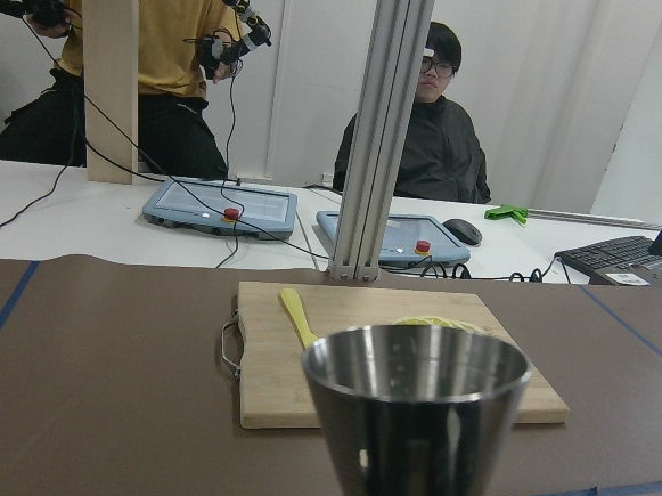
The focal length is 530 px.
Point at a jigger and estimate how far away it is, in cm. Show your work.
Position in the image: (416, 401)
Edge pixels: (321, 426), (511, 426)
Size in the image = 511 - 321 = 190 px
Actual size ~ 5.0 cm
Distance = focal length * actual size / size in the image = 530 * 5.0 / 190 = 13.9 cm
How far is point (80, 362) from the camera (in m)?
0.497
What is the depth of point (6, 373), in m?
0.466
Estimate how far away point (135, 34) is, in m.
1.105
